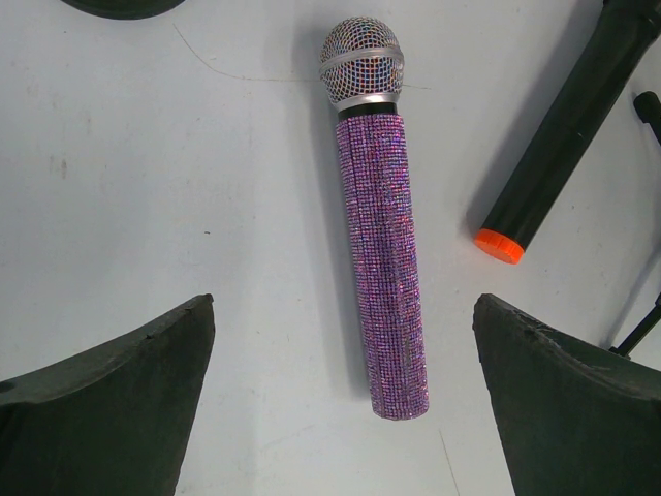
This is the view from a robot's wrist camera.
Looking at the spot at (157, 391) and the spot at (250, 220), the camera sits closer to the spot at (157, 391).
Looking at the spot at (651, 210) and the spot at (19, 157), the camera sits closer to the spot at (19, 157).
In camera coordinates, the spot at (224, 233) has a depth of 10.9 inches.
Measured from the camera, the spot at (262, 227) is 11.0 inches away.
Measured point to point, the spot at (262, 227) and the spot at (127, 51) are 5.1 inches apart.
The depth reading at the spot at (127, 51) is 10.4 inches.
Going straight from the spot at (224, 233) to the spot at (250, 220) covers 0.7 inches.
